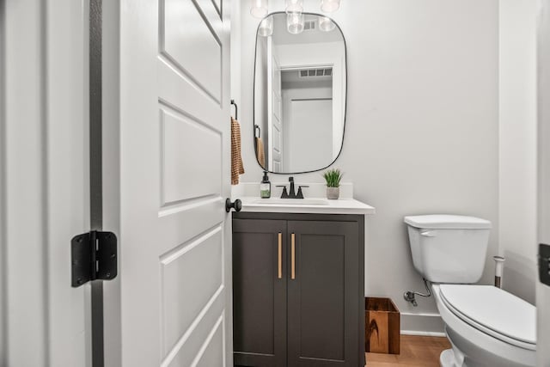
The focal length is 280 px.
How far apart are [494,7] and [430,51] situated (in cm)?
47

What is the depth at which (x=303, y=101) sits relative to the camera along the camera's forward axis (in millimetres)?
1953

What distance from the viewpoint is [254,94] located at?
6.69ft

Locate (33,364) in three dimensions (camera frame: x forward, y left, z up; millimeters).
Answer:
(406, 351, -263)

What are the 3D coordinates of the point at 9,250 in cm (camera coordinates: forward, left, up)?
(40, 38, -10)

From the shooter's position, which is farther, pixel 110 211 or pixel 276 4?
pixel 276 4

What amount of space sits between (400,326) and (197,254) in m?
1.51

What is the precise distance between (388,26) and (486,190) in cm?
128

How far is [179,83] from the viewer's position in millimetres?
743

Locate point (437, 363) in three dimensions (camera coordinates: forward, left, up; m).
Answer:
(1.57, -0.92, -1.01)

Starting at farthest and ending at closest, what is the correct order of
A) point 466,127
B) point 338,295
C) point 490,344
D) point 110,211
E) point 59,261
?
point 466,127, point 338,295, point 490,344, point 110,211, point 59,261

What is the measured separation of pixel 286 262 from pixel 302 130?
963 mm

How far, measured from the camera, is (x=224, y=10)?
115 centimetres

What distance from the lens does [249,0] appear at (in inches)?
78.1

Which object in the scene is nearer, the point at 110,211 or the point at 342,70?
the point at 110,211

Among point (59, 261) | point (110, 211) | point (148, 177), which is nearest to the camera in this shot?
point (59, 261)

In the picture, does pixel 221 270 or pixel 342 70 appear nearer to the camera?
pixel 221 270

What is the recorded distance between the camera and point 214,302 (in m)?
1.02

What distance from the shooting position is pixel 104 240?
49cm

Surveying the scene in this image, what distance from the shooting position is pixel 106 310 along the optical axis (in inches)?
19.7

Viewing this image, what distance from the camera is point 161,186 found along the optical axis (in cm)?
66

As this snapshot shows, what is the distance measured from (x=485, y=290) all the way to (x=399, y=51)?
5.03ft

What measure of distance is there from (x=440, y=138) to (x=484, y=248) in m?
0.73
